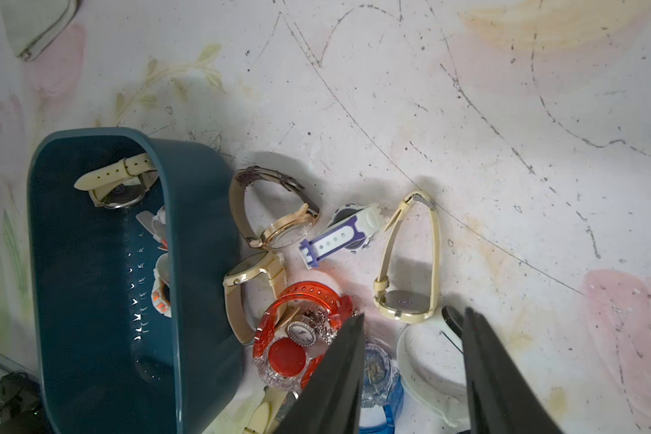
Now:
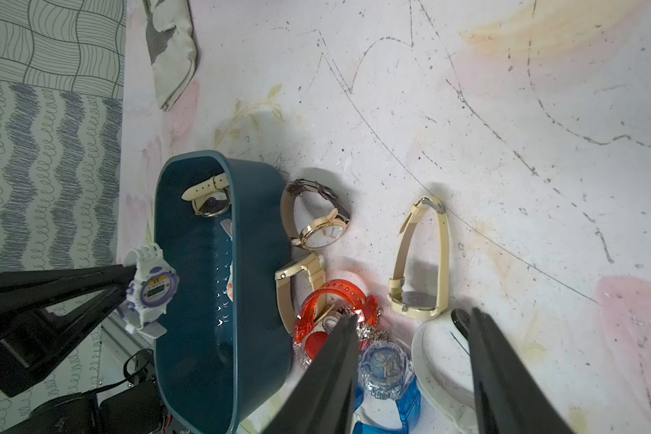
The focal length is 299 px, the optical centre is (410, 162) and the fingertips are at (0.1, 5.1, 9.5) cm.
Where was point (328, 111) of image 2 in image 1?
[289, 85]
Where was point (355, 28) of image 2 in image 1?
out of view
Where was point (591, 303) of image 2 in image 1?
[577, 295]
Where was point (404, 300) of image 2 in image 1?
[390, 302]
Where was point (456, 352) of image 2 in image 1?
[442, 347]
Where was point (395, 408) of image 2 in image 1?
[382, 413]
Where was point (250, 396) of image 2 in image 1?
[197, 417]
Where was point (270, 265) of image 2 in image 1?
[216, 268]
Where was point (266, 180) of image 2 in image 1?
[206, 167]
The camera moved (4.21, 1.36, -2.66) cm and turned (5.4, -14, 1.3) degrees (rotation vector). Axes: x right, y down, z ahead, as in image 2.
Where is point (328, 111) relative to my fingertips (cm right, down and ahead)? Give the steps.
In image 1: (289, 85)
Lens distortion: small
Without the rotation = (289, 85) rotated by (-5.4, 14, -1.3) degrees = (368, 120)
Parallax in x = 368 - 328 = 40 px
Pixels from centre = 368 - 410 = -42 px
Depth = (focal length * move right - pixels from centre * move ahead) / parallax = (299 * 4.21 - (-42) * (-2.66)) / 40 = (1258.79 - 111.72) / 40 = 1147.07 / 40 = 28.7 cm
Right of the camera: about -7.8 cm
Down from the camera: about -4.5 cm
Offset = (right, down, depth) - fingertips = (-7.8, -4.5, 28.7) - (0.1, 5.1, 9.5) = (-7.9, -9.6, 19.2) cm
Would closing now pinch that exact spot? no
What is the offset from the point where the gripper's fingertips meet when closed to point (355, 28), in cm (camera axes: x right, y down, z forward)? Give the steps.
In image 1: out of view, so can't triangulate
Estimated depth: about 27.5 cm
Right of the camera: about -5.0 cm
Down from the camera: about -11.5 cm
Offset = (right, down, depth) - fingertips = (-5.0, -11.5, 27.5) - (0.1, 5.1, 9.5) = (-5.1, -16.6, 18.0) cm
Would closing now pinch that exact spot? no
